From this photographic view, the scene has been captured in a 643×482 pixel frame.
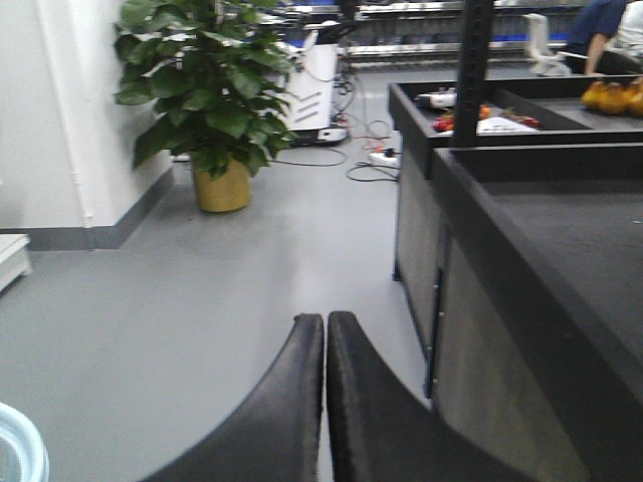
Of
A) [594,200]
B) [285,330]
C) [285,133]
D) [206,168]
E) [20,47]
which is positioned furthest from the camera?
[285,133]

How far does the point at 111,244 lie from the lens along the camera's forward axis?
7.617ft

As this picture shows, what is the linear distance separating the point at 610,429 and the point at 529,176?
67.4 centimetres

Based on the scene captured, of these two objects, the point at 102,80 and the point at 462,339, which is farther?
the point at 102,80

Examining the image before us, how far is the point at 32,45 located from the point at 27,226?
2.662 feet

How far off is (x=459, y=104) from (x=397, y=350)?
88.5cm

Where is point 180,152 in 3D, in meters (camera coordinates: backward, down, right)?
(-2.415, -0.355, -0.672)

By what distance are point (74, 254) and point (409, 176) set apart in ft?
5.157

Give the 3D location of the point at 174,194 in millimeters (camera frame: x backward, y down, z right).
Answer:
(-2951, -183, -857)

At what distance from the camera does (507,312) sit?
69.9 cm

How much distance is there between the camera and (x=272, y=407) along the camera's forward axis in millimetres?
77

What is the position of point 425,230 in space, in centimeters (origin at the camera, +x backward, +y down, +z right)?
(-143.2, 1.5, 30.6)

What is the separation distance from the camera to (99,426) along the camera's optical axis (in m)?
1.382

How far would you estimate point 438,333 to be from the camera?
4.076 ft

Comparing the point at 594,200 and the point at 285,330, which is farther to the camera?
the point at 285,330

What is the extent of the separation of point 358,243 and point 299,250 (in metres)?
0.278

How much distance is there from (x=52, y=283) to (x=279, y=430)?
89.58 inches

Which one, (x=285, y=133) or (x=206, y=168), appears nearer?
(x=206, y=168)

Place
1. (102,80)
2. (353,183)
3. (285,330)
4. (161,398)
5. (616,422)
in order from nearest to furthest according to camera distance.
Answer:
1. (616,422)
2. (161,398)
3. (285,330)
4. (102,80)
5. (353,183)

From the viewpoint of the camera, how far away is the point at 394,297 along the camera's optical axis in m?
1.907

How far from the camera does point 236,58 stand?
2227 millimetres

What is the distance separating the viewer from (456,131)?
105.1 cm

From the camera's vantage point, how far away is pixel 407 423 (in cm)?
7.2
